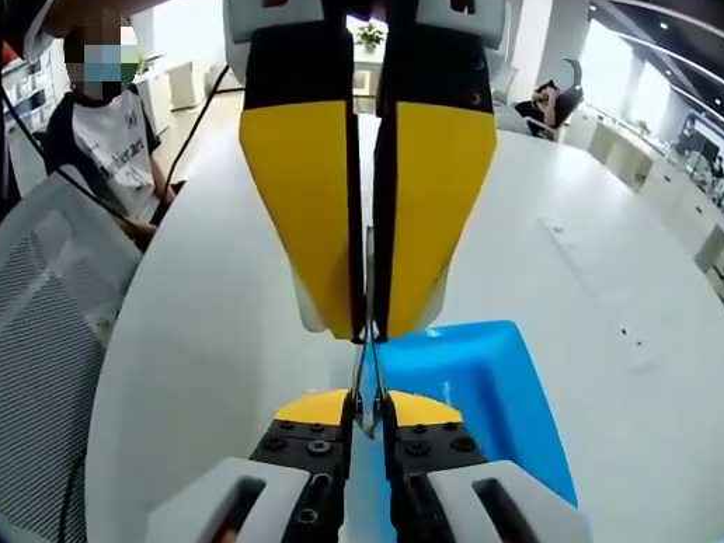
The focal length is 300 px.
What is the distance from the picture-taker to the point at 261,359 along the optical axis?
23.2 centimetres

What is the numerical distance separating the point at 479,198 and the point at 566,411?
0.34m

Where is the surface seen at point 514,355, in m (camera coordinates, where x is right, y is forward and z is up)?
(0.118, 0.204, -0.067)

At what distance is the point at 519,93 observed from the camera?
8.734ft

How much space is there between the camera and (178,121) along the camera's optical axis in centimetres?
261.5

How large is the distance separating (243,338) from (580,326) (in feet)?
1.17

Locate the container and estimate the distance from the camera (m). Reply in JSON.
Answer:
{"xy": [483, 380], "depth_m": 0.226}

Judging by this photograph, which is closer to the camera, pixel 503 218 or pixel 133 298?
pixel 133 298

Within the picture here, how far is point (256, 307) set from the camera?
0.878 ft

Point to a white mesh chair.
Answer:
(32,338)

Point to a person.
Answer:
(110,128)

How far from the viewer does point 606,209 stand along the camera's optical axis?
488mm

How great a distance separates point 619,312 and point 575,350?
5.02 inches

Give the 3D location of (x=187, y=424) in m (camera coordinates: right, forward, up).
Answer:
(-0.138, 0.182, -0.122)

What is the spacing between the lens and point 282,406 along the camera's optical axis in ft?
0.68

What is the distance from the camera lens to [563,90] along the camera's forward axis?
137.6cm

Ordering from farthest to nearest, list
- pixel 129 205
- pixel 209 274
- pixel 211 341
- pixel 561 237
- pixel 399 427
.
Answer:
pixel 129 205 → pixel 561 237 → pixel 209 274 → pixel 211 341 → pixel 399 427

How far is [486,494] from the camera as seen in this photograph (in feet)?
0.17

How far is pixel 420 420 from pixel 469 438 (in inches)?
0.71
